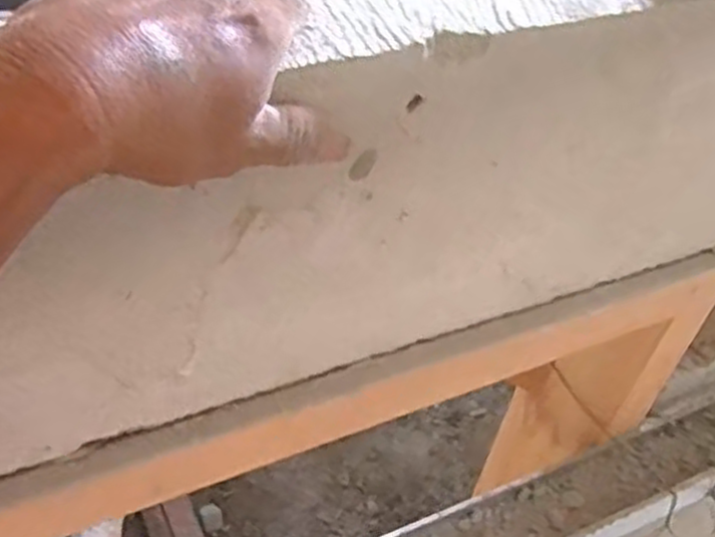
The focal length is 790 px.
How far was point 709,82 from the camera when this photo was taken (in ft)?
1.39

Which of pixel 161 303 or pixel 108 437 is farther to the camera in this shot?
pixel 108 437

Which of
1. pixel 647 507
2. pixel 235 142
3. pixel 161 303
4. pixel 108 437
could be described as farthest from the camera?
pixel 647 507

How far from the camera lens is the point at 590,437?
68.4 centimetres

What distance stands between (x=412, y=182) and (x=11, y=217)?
0.20 meters

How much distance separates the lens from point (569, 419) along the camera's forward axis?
0.70m

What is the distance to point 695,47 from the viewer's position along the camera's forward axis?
397 millimetres

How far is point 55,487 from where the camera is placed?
38.4 centimetres

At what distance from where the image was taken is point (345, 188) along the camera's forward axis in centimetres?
35.5

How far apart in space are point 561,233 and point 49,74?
31.2 cm

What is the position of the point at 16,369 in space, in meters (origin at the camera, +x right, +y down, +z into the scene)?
(-0.147, 0.044, 0.338)

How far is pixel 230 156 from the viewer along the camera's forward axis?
27.9 centimetres

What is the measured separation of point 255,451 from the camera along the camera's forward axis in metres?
0.44

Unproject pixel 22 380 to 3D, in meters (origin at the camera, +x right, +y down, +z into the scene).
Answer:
(-0.148, 0.050, 0.344)

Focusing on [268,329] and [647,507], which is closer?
[268,329]

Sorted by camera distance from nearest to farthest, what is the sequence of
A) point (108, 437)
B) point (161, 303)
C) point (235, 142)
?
point (235, 142), point (161, 303), point (108, 437)

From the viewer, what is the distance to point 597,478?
2.254ft

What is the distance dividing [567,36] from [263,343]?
0.20m

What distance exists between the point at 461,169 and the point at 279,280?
0.336 ft

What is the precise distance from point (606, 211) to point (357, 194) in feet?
0.58

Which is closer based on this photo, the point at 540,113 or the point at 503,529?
the point at 540,113

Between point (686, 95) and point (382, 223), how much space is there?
0.586ft

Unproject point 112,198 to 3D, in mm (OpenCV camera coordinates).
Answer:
(-92, -26, 300)
